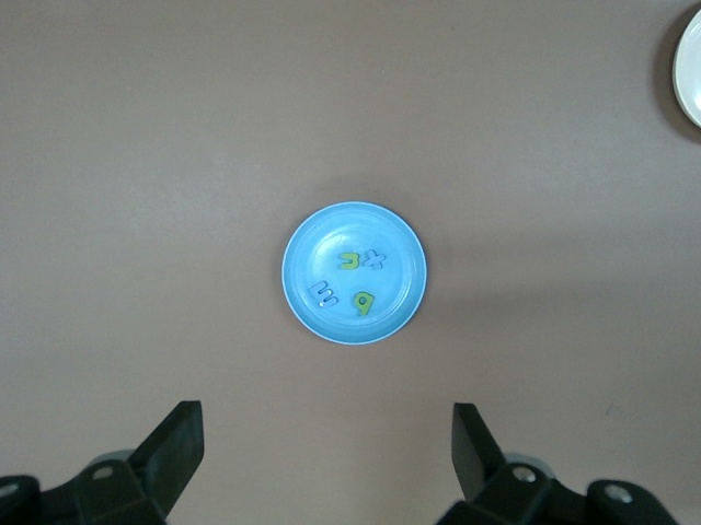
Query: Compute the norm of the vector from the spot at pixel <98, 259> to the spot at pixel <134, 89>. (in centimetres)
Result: Approximately 24.6 cm.
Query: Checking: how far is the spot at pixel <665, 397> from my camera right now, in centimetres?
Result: Approximately 63.9 cm.
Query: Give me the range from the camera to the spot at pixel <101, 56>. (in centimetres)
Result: Approximately 57.8 cm.
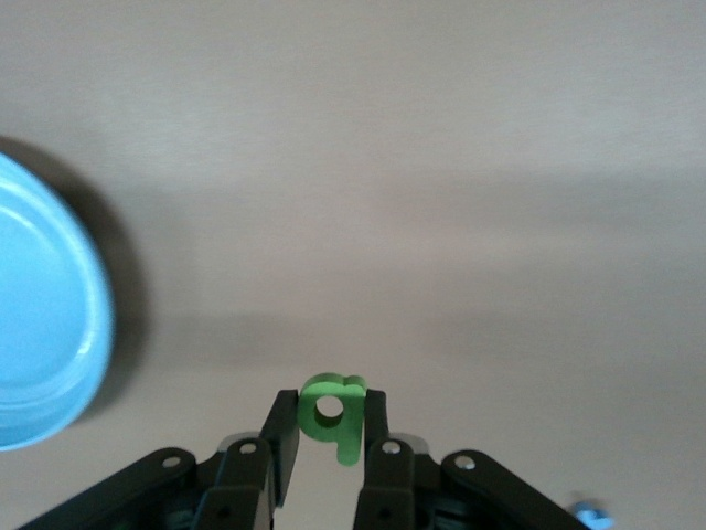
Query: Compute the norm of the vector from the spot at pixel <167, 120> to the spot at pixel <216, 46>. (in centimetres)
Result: Approximately 5.0 cm.
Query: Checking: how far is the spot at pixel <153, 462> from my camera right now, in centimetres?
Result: Approximately 10.9 cm.
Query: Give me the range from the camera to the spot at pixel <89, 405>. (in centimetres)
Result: Approximately 28.9 cm.
